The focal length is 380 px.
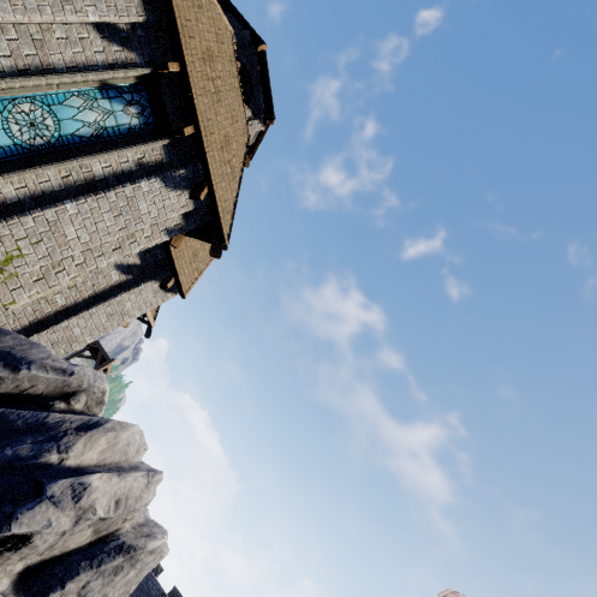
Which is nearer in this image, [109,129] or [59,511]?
[59,511]

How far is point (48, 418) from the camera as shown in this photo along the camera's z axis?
7.10 m

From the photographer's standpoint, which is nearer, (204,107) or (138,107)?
(138,107)

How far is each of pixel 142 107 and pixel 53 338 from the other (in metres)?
6.56

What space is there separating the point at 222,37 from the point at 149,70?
10.8ft

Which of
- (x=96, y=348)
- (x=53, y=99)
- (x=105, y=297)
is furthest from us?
(x=96, y=348)

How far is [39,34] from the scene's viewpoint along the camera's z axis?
6162 millimetres

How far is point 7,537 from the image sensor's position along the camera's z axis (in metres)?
5.75

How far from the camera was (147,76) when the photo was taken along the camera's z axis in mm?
7668

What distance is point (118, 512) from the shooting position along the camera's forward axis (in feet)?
23.3

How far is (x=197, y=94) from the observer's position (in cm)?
818

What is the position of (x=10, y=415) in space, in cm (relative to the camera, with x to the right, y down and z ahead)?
(-479, 187, 676)

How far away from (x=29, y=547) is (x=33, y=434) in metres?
1.60

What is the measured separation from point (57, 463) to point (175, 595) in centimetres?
3496

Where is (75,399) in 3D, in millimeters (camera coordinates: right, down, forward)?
(-4275, 1861, 7707)

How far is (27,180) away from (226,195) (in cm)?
427

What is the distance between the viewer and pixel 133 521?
7.98 m

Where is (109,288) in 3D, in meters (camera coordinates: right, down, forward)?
(-5.55, -0.37, 11.50)

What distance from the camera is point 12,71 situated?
6.09 m

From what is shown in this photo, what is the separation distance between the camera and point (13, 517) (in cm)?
575

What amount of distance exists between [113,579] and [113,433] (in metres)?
2.38

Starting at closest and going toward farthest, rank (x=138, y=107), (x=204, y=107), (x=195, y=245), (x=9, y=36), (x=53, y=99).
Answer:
(x=9, y=36) → (x=53, y=99) → (x=138, y=107) → (x=204, y=107) → (x=195, y=245)

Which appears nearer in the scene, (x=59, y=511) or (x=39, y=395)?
(x=59, y=511)
